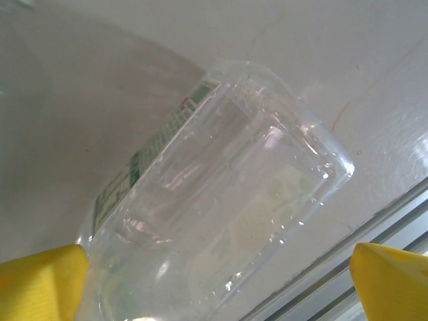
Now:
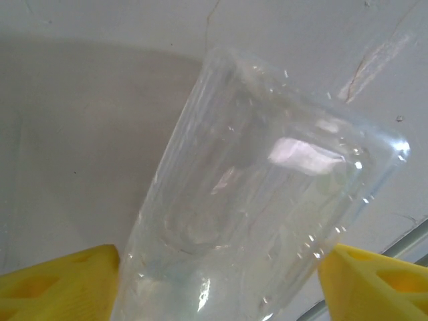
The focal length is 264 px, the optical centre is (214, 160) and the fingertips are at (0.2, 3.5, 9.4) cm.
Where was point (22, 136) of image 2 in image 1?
[43, 103]
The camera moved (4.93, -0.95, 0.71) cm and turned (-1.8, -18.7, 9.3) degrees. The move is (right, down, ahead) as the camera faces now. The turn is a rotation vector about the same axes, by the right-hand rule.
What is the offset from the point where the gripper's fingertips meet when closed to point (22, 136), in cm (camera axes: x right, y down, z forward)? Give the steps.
Match in image 1: (43, 103)
Lens distortion: small
Corrected for the turn = (43, 103) rotated by (1.8, 18.7, -9.3) degrees = (140, 121)
Disparity in x = 140 - 22 = 118 px
Pixels from centre = 140 - 214 = -74 px
Depth = (focal length * move right - pixels from centre * move ahead) / disparity = (264 * 4.93 - (-74) * 0.71) / 118 = (1301.52 - (-52.54)) / 118 = 1354.06 / 118 = 11.5 cm
Right of the camera = (x - centre x) * depth / focal length = (22 - 214) * 11.5 / 264 = -8.4 cm
Down from the camera = (y - centre y) * depth / focal length = (136 - 160) * 11.5 / 264 = -1.0 cm
From the fingertips = (right, down, depth) - fingertips = (-8.4, -1.0, 11.5) - (0.2, 3.5, 9.4) = (-8.6, -4.5, 2.1) cm
Between the fingers? no
